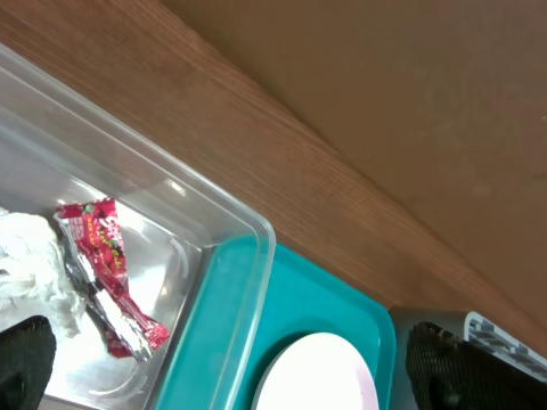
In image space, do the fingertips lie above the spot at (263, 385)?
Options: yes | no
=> yes
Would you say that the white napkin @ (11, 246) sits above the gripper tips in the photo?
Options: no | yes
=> yes
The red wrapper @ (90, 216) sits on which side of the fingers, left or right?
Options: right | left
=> left
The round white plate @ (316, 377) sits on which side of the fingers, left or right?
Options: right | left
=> right
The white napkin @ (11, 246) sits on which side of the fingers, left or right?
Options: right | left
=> left
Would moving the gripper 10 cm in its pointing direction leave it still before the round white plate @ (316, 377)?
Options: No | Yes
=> Yes
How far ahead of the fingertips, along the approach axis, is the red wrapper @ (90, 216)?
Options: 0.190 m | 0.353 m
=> 0.190 m
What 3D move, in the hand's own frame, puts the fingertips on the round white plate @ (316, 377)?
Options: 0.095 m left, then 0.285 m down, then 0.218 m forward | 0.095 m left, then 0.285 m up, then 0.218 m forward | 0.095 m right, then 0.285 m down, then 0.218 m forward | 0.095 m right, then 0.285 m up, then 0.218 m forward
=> 0.095 m right, then 0.285 m down, then 0.218 m forward
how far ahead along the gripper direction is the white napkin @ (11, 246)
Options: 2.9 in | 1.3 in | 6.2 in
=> 6.2 in
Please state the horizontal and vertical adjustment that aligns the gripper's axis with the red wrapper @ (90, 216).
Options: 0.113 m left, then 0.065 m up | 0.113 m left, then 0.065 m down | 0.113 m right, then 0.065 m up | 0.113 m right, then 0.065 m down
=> 0.113 m left, then 0.065 m down
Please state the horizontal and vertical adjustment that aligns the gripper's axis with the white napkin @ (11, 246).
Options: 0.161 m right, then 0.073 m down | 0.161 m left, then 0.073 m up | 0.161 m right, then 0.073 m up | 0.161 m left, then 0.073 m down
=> 0.161 m left, then 0.073 m down
